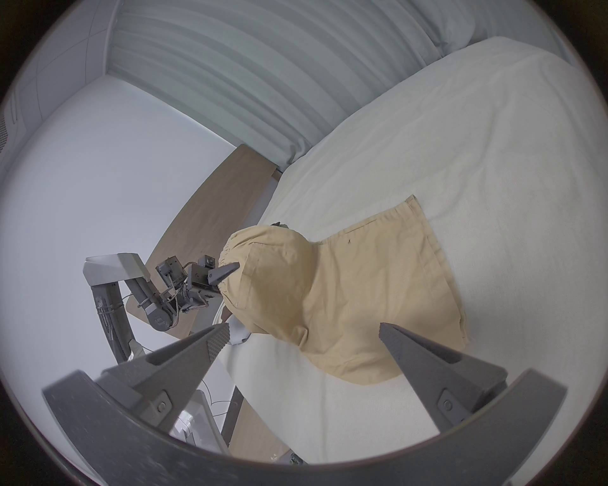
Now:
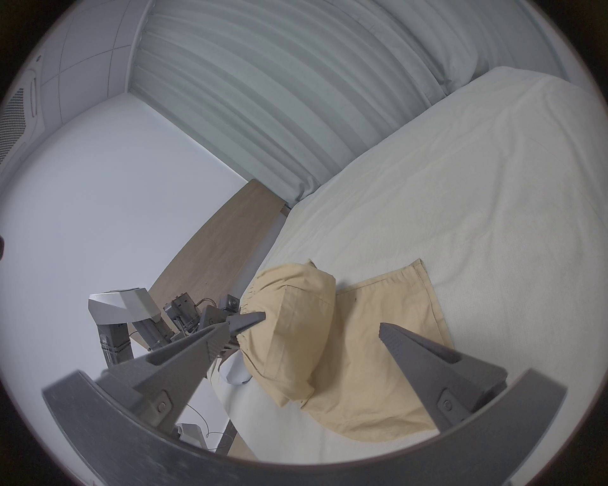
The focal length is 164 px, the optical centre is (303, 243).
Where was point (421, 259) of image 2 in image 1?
[414, 195]
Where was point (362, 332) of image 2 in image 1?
[357, 271]
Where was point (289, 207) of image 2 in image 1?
[280, 171]
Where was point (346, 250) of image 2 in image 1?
[339, 199]
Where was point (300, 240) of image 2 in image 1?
[293, 199]
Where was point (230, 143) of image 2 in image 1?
[216, 109]
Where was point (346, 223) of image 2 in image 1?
[338, 176]
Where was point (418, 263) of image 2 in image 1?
[411, 199]
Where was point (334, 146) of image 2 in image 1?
[325, 105]
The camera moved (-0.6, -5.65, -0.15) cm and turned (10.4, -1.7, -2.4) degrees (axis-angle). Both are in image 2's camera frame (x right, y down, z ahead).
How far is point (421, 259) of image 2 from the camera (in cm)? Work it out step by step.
In image 1: (414, 195)
Lens distortion: too large to triangulate
Depth ~ 25.6 cm
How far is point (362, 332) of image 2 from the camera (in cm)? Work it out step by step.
In image 1: (357, 271)
Lens distortion: too large to triangulate
Depth ~ 26.4 cm
